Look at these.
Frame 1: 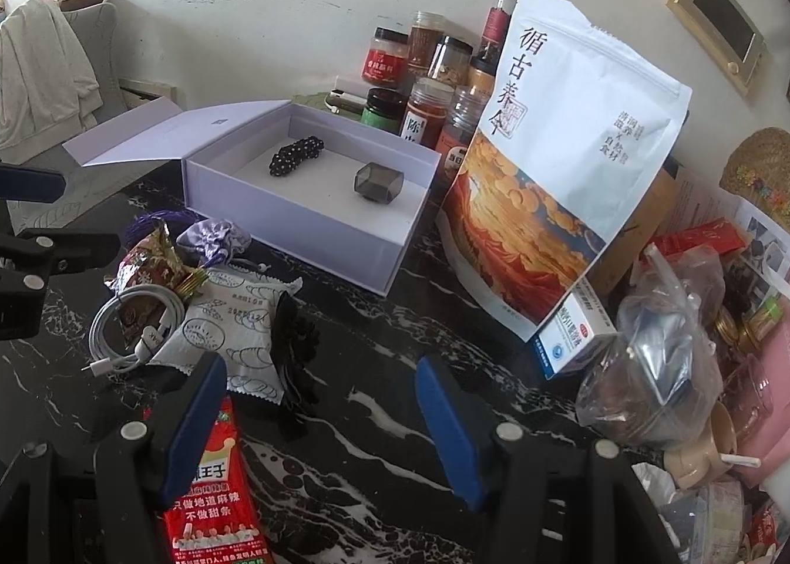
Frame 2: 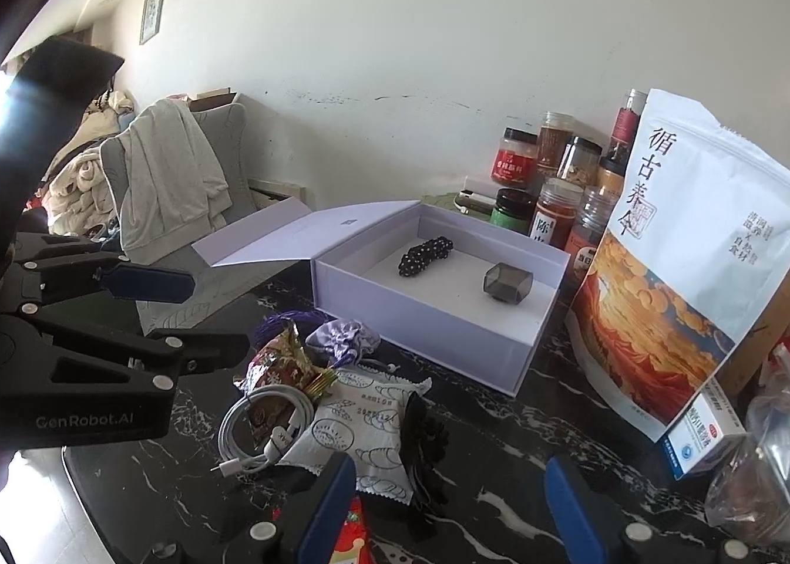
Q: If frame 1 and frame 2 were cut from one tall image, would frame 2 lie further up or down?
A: up
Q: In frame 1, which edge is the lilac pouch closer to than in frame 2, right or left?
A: left
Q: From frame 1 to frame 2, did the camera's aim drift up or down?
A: up
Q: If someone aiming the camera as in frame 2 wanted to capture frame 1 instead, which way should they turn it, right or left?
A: right
